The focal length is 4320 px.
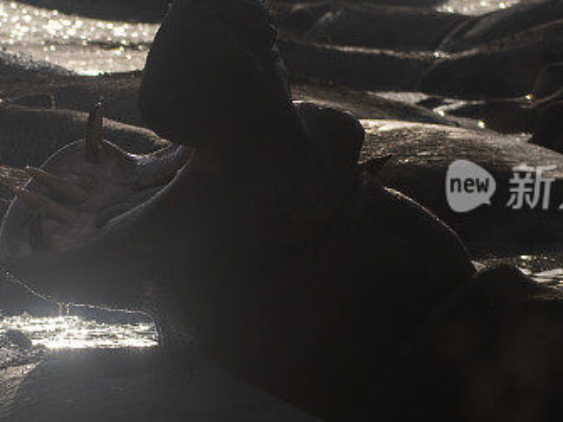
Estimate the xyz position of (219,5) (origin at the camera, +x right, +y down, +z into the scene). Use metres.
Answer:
(-0.12, -0.40, 8.47)

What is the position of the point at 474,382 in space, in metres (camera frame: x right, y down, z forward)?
(0.41, 0.36, 9.10)

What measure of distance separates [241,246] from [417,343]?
474 millimetres

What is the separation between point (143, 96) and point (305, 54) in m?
15.5

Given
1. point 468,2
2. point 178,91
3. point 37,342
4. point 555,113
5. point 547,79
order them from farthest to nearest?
point 468,2 > point 547,79 > point 555,113 > point 37,342 > point 178,91

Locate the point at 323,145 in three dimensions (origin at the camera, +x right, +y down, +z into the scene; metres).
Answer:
(0.09, -0.14, 9.00)

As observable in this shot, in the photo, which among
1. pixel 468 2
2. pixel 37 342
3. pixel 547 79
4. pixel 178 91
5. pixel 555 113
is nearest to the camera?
pixel 178 91

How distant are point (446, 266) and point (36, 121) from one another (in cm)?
814

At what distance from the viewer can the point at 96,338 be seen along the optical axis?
486 inches

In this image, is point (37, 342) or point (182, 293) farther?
point (37, 342)

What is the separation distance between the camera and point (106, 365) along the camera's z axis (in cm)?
968

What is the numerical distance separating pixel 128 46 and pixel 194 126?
1716 cm

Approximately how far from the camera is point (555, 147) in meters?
17.6

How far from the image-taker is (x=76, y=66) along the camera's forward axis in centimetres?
2391

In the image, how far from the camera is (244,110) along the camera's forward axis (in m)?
8.58

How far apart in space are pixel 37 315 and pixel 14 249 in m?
4.24

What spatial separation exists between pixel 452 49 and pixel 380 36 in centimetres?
86

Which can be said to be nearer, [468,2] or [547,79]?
[547,79]

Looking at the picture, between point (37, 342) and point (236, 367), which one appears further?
point (37, 342)

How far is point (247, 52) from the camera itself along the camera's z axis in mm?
8500

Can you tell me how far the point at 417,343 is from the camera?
30.0ft

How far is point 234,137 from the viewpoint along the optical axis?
8657 millimetres

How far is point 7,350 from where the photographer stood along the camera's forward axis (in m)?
11.4
